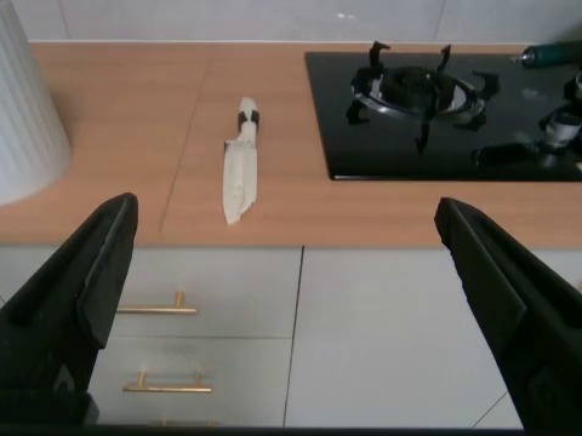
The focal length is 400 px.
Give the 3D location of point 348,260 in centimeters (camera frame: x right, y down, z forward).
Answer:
(6.5, 5.0, 46.8)

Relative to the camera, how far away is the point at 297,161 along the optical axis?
516 millimetres

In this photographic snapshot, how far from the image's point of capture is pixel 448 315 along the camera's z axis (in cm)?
57.0

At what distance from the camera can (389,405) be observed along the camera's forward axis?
0.847 meters

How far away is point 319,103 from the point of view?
63.5 cm

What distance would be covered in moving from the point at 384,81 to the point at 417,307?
358 mm

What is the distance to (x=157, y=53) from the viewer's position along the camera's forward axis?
0.780 m

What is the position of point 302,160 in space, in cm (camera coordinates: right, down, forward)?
(1.3, -7.5, 51.9)

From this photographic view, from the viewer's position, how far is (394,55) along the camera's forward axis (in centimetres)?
78.7

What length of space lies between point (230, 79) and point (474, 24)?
54.5cm

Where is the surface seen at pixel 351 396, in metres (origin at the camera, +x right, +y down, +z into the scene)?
(0.117, 0.356, 0.799)

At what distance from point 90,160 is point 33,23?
0.545 meters

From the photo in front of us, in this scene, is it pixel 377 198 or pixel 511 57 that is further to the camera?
pixel 511 57

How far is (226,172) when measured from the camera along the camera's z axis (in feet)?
1.558

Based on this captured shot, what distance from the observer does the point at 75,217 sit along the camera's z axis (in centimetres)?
41.6

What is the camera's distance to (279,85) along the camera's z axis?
692 millimetres

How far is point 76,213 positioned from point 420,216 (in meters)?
0.382

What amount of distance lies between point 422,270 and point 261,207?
20.8 centimetres

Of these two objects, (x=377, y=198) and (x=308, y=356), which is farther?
(x=308, y=356)

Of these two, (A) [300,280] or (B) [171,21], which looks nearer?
(A) [300,280]

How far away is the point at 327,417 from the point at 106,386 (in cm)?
47.7
